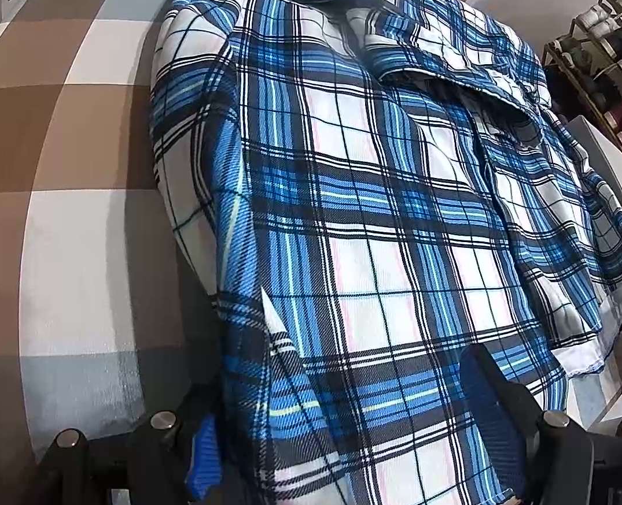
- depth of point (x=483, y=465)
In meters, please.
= 0.138
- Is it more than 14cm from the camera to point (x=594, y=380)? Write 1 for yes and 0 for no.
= 1
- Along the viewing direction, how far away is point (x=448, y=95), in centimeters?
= 26.5
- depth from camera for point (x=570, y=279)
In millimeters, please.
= 239
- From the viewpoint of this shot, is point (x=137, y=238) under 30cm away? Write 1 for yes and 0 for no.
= 1
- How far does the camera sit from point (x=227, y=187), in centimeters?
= 11.0
